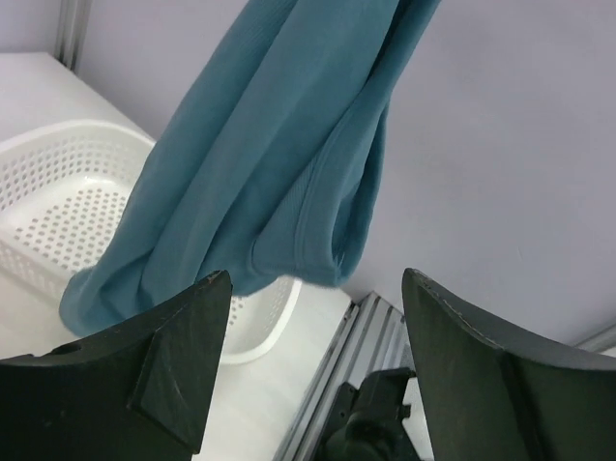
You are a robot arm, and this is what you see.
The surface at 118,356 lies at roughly 7.0 centimetres from the camera.
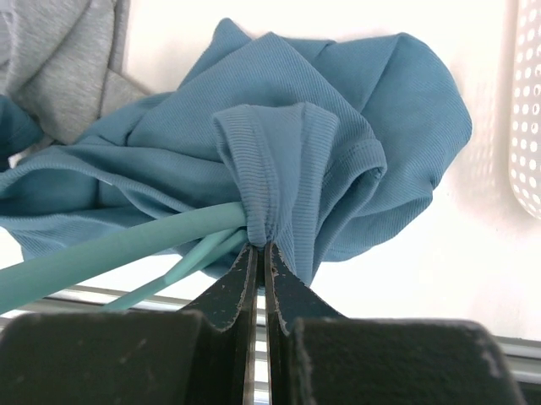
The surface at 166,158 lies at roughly 20.3 centimetres from the camera.
